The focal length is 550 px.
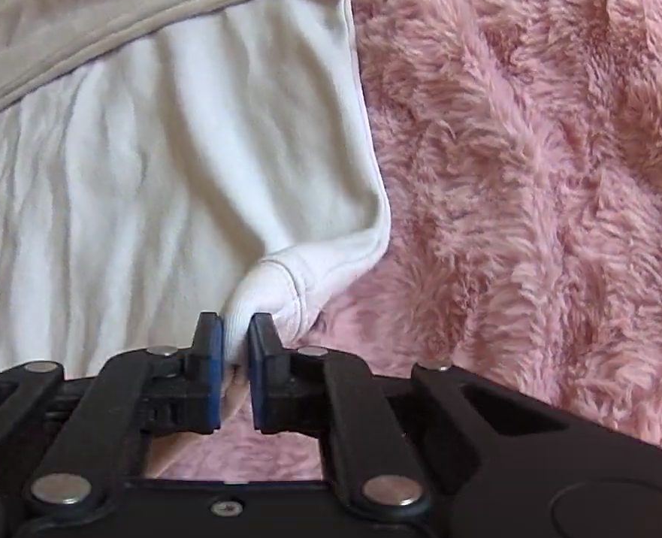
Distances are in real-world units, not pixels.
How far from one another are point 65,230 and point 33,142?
0.315ft

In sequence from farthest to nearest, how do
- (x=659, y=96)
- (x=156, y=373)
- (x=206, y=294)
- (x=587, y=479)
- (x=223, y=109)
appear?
(x=223, y=109), (x=206, y=294), (x=659, y=96), (x=156, y=373), (x=587, y=479)

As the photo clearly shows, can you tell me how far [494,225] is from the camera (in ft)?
0.751

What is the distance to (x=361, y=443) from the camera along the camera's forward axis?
7.1cm

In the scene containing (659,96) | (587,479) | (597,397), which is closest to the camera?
(587,479)

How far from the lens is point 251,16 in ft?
1.121

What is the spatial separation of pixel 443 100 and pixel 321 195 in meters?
0.076

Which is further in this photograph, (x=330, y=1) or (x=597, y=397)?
(x=330, y=1)

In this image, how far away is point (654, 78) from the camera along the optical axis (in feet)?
0.710

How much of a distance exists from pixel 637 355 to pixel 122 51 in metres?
0.390

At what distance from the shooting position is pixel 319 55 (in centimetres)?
29.8

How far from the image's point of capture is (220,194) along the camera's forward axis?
0.286 meters

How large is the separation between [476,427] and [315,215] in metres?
0.196

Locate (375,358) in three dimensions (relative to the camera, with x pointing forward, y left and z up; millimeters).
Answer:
(228, -19, -37)

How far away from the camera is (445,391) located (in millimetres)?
85

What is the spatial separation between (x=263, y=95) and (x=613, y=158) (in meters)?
0.194

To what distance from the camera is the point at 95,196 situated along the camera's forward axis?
0.324m

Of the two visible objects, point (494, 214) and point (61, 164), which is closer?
point (494, 214)

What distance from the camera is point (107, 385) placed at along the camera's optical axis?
0.263 ft

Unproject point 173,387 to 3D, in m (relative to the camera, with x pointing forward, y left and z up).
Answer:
(0.095, 0.027, -0.022)

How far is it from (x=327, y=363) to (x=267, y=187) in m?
0.194

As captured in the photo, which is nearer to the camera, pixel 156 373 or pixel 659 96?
pixel 156 373

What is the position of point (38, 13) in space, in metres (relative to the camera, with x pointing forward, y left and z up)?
(0.429, 0.268, 0.237)
